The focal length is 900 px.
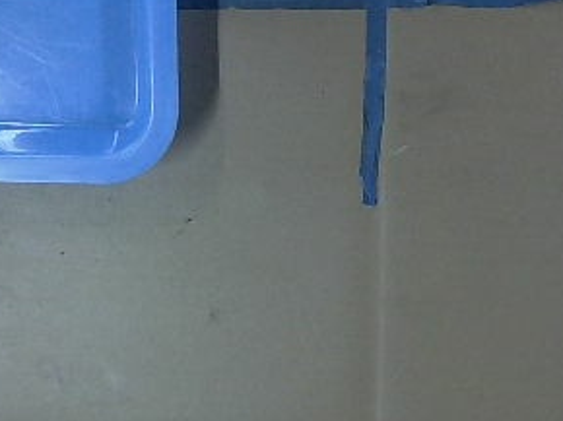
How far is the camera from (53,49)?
447 millimetres

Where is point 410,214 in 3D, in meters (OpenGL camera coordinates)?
(0.065, -0.002, -0.454)

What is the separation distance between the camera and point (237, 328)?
0.474 meters

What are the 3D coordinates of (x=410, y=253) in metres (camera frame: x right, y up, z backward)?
(0.066, -0.022, -0.459)

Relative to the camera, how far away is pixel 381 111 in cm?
44.4

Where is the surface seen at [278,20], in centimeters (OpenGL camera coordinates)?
(-0.1, 9.2, -43.7)

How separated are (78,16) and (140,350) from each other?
0.172m

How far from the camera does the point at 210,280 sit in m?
0.469

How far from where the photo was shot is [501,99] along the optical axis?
17.24 inches

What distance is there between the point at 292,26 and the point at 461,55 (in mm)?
83

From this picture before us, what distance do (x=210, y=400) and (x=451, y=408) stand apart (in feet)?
0.422

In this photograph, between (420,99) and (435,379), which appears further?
(435,379)

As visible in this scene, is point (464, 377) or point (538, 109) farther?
point (464, 377)

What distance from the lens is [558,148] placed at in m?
0.441

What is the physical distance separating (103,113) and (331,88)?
0.112 metres

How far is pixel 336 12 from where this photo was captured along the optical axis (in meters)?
0.434

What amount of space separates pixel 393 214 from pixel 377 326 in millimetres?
61

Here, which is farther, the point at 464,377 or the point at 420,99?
the point at 464,377

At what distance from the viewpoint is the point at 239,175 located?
456mm

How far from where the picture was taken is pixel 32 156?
0.429 meters

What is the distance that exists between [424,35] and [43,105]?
0.189m
